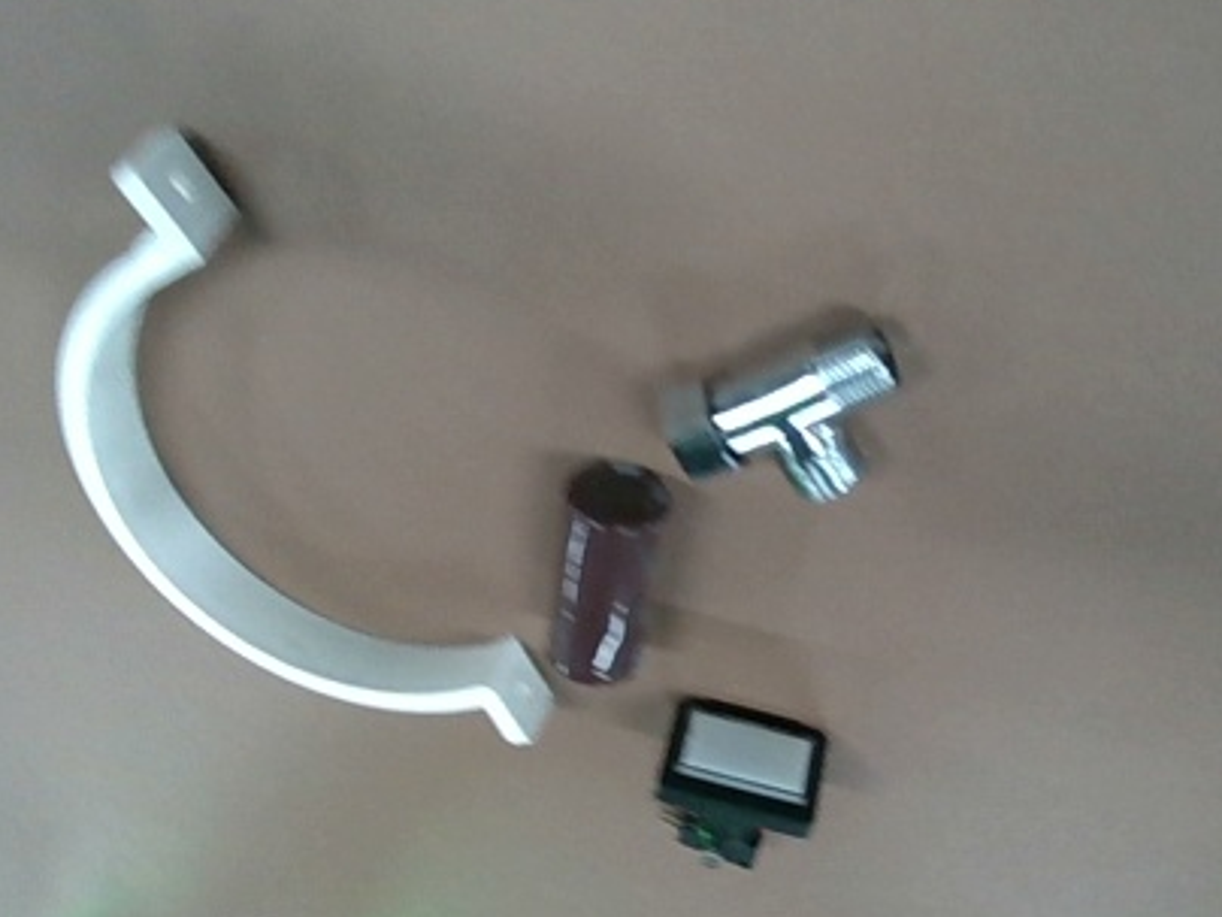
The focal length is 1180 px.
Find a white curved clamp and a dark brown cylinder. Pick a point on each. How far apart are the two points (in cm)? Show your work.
White curved clamp: pixel (170, 537), depth ~ 36.1 cm
Dark brown cylinder: pixel (606, 576), depth ~ 31.9 cm
Difference in the image plane ~ 13.9 cm
Depth difference = 36.1 - 31.9 = 4.2 cm
Distance = sqrt(difference in the image plane**2 + depth difference**2) = sqrt(13.9**2 + 4.2**2) = 14.5 cm
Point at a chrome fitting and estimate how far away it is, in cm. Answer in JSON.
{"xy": [787, 404], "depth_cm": 28.6}
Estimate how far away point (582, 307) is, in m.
0.301
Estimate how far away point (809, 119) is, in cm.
26.3
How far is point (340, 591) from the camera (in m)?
0.379
